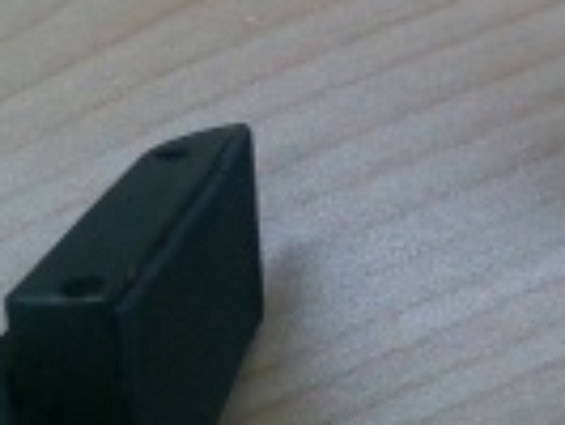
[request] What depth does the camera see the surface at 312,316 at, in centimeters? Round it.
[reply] around 11 centimeters
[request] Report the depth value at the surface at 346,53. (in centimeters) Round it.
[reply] around 12 centimeters
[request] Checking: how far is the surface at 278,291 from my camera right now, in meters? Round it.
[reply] around 0.11 meters
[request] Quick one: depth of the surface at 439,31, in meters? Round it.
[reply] around 0.12 meters
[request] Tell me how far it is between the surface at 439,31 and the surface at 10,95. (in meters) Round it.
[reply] around 0.06 meters
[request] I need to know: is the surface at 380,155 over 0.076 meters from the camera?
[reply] yes
